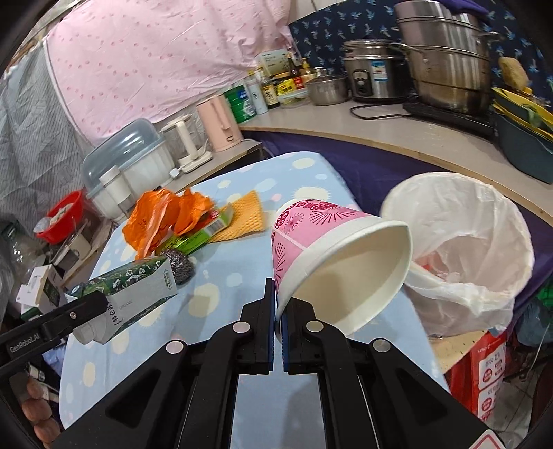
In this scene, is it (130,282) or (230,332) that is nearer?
(230,332)

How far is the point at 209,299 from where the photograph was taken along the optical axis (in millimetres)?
270

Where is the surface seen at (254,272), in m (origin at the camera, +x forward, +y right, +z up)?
(0.285, -0.032, -0.054)

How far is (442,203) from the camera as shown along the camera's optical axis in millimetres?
305

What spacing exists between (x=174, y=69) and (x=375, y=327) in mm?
1164

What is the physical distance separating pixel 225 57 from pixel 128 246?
1007mm

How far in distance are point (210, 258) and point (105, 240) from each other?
24.42 inches

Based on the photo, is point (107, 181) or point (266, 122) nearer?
point (107, 181)

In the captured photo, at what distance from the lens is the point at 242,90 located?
856mm

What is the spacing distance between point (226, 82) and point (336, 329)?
3.973ft

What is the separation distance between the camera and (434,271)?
381 millimetres

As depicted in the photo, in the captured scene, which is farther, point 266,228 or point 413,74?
point 413,74

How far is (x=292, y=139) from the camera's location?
74.7cm

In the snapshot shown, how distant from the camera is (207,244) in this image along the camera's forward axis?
358 mm

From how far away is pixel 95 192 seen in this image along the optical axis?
584 mm

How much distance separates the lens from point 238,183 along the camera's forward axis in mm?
477

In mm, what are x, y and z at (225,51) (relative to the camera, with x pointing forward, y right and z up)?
(788, -272, 936)

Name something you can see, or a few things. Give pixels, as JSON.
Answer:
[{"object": "white-lined trash bin", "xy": [463, 249]}, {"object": "pink paper cup", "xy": [328, 256]}, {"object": "red bag", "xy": [484, 376]}]
